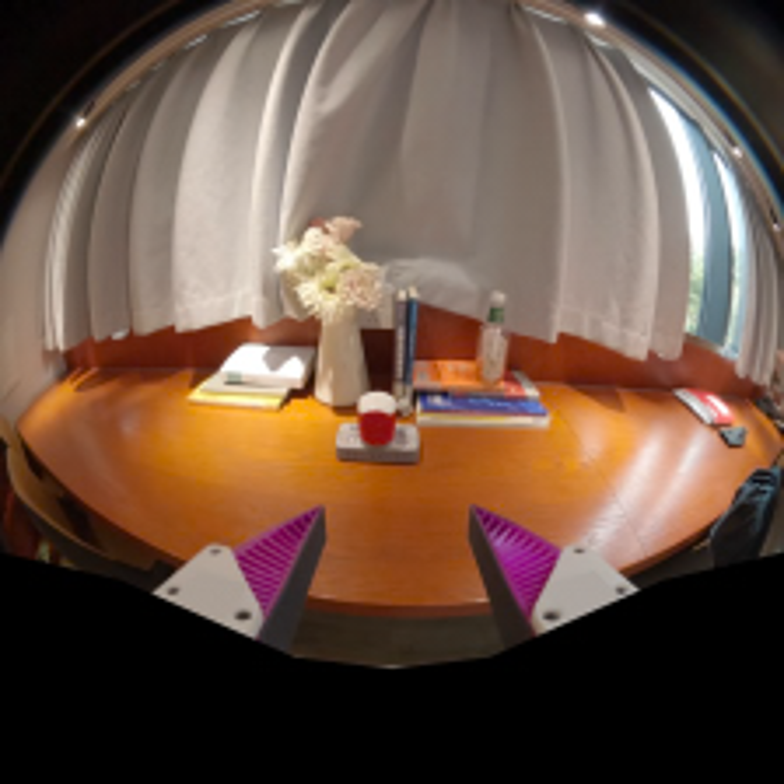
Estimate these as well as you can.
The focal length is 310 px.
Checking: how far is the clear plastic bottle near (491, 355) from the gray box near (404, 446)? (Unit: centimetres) 27.7cm
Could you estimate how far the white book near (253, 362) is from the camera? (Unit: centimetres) 70.1cm
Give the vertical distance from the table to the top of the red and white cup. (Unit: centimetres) 10.6cm
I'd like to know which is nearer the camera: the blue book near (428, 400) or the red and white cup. the red and white cup
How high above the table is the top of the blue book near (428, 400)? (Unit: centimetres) 2.8cm
